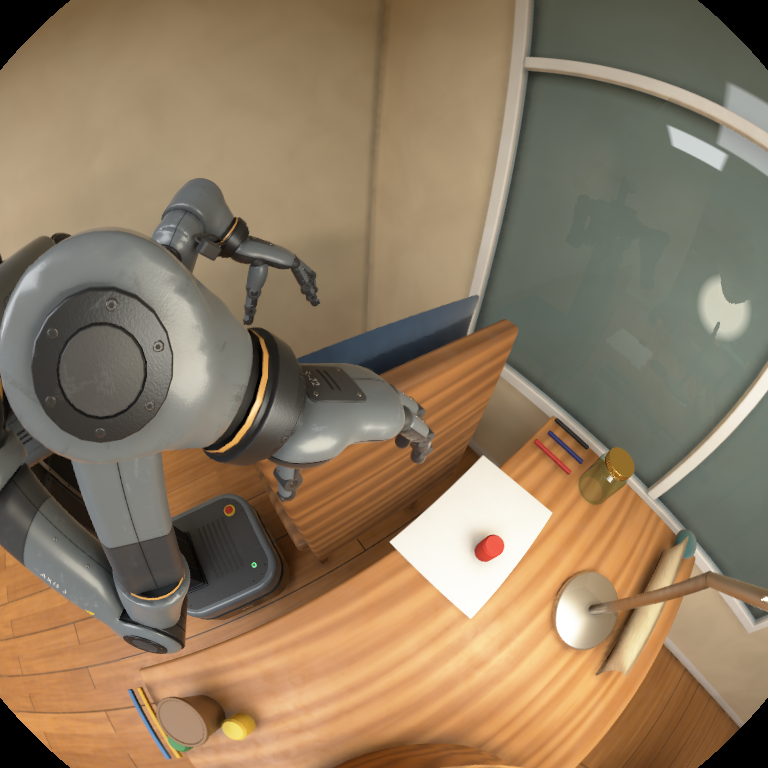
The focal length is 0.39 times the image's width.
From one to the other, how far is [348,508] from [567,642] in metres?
0.52

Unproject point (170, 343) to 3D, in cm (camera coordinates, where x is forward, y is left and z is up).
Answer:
(6.6, 5.8, 1.1)

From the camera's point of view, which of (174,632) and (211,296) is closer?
(211,296)

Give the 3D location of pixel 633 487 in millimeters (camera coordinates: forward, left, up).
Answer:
(729, -855, -355)

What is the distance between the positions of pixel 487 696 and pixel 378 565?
0.34 meters

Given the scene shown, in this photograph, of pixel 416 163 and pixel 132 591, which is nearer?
pixel 132 591

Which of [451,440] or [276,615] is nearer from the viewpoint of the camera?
[451,440]

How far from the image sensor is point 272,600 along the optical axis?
92.6 centimetres

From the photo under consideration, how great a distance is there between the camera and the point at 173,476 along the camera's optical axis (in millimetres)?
1252

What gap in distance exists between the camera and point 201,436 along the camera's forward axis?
0.301ft

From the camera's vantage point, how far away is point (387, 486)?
58.0 cm

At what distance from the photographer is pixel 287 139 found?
91.8 centimetres

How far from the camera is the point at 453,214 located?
40.01 inches

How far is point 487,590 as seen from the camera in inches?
17.46

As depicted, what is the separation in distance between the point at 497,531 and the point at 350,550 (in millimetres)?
806

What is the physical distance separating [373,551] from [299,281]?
1107mm

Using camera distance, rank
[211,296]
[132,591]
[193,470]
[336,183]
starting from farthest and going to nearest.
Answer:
[193,470], [336,183], [132,591], [211,296]

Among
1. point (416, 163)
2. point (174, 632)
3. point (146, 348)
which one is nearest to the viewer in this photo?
point (146, 348)

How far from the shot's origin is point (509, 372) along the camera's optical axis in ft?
3.51

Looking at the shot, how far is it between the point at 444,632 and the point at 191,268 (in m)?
0.69

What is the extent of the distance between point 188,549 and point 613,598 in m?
1.25

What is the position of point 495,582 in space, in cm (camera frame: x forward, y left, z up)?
(45.4, -21.2, -37.7)

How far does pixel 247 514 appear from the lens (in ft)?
3.14
